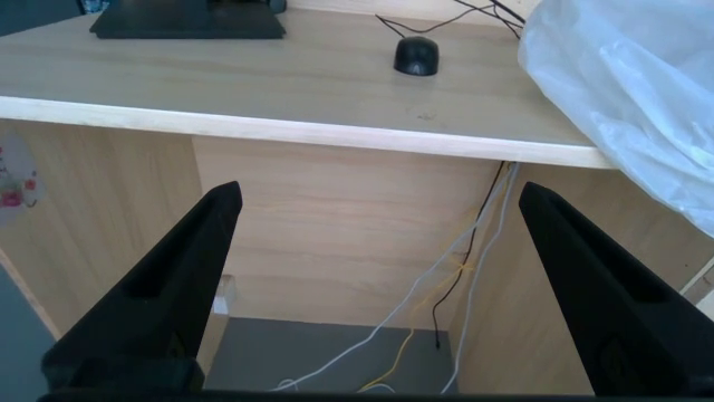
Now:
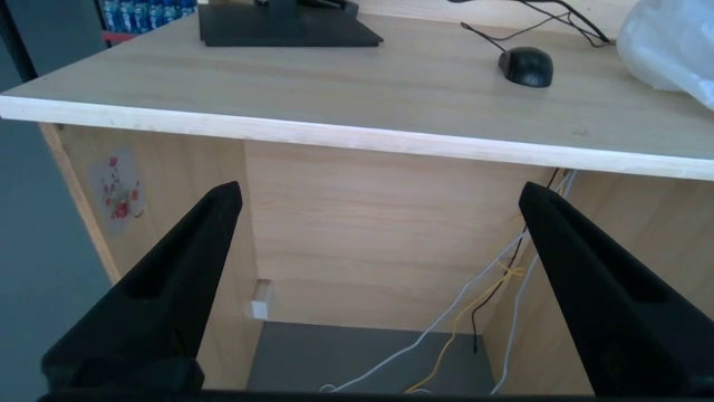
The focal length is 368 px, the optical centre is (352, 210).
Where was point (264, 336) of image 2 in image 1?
[228, 332]
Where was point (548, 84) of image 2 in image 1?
[432, 73]
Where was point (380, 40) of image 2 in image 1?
[284, 33]
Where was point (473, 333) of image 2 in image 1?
[434, 328]
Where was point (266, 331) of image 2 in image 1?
[230, 326]
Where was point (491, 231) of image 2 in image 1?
[444, 226]
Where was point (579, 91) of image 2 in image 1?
[466, 79]
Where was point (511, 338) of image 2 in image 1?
[468, 333]
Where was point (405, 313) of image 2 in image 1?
[367, 308]
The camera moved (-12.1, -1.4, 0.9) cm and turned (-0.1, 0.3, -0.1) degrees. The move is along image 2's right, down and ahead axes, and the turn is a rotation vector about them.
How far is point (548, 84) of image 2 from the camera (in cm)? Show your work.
Same point in image 1: (432, 73)
Lens distortion: small
Without the rotation = (432, 73) rotated by (0.1, -0.3, 0.1) degrees = (430, 73)
Shift in x = 430 - 548 = -118 px
Pixels from centre = 430 - 352 = 78 px
Depth = (focal length × move right - pixels from centre × move ahead) / shift = (368 × (-12.1) - 78 × 0.9) / (-118) = (-4452.8 - 70.2) / (-118) = -4523 / (-118) = 38.3 cm
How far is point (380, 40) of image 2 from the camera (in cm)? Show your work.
Same point in image 1: (284, 33)
Lens distortion: small
Without the rotation = (284, 33) rotated by (0.1, -0.3, 0.1) degrees = (282, 32)
Shift in x = 282 - 380 = -98 px
Pixels from centre = 282 - 352 = -70 px
Depth = (focal length × move right - pixels from centre × move ahead) / shift = (368 × (-12.1) - (-70) × 0.9) / (-98) = (-4452.8 - (-63)) / (-98) = -4389.8 / (-98) = 44.8 cm
